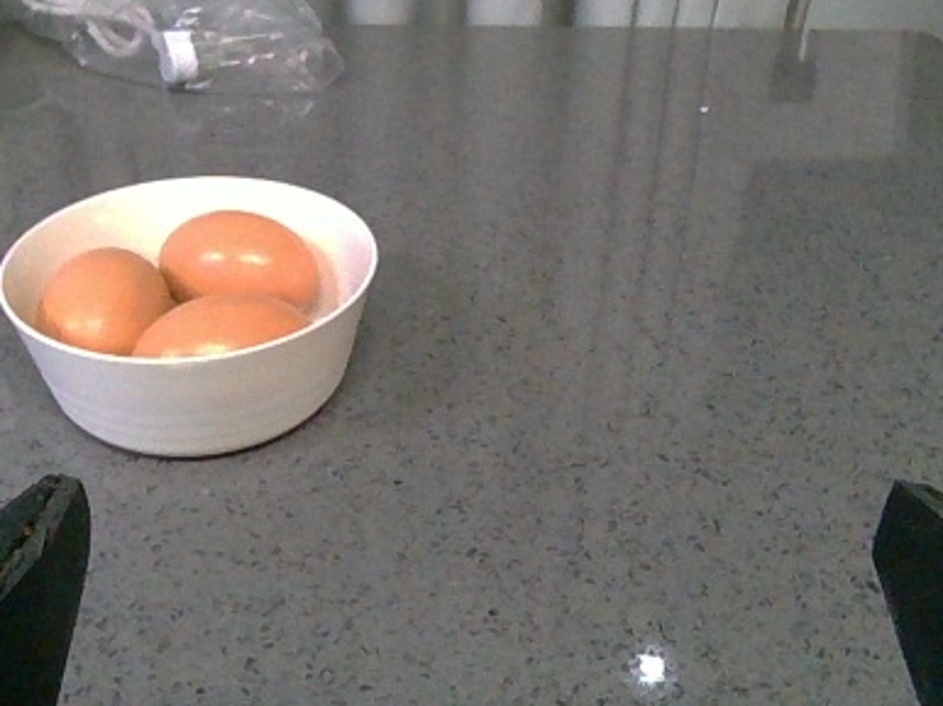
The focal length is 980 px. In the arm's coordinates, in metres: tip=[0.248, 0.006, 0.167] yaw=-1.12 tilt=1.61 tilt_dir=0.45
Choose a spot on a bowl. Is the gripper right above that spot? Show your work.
Bowl: at (199, 406)
Going straight down, the gripper lands: below the image
Gap right in the image: about -0.062 m
Gap up in the image: about 0.147 m
Image right, in the arm's axes = (cos(yaw), sin(yaw)) = (cos(-1.12), sin(-1.12)) = (0.436, -0.900)
Image up, in the arm's axes = (-sin(yaw), cos(yaw)) = (0.900, 0.436)
Move = gap right * image right + gap up * image up = -0.062 * (0.436, -0.900) + 0.147 * (0.900, 0.436) = (0.105, 0.120) m
New position = tip + move = (0.248, 0.006) + (0.105, 0.120) = (0.353, 0.126) m
Distance to move = sqrt(0.105^2 + 0.120^2) = 0.159 m
Lined up (within 0.02 m)? 0.159 >= 0.02, so no
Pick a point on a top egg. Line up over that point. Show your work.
Top egg: at (225, 252)
Going straight down, the gripper lands: below the image
Gap right in the image: about -0.065 m
Gap up in the image: about 0.218 m
Image right, in the arm's axes = (cos(yaw), sin(yaw)) = (cos(-1.12), sin(-1.12)) = (0.436, -0.900)
Image up, in the arm's axes = (-sin(yaw), cos(yaw)) = (0.900, 0.436)
Move = gap right * image right + gap up * image up = -0.065 * (0.436, -0.900) + 0.218 * (0.900, 0.436) = (0.168, 0.154) m
New position = tip + move = (0.248, 0.006) + (0.168, 0.154) = (0.416, 0.160) m
Distance to move = sqrt(0.168^2 + 0.154^2) = 0.228 m
Lined up already (within 0.02 m)? 0.228 >= 0.02, so no
